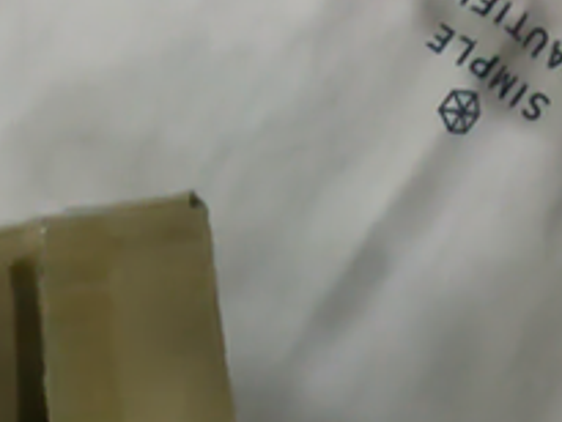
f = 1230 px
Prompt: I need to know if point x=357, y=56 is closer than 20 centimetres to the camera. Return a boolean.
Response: false

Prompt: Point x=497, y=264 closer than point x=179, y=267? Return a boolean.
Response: false

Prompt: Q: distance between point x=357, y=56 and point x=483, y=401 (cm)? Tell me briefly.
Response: About 14.2 centimetres.

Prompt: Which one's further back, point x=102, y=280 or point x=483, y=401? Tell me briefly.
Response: It would be point x=483, y=401.

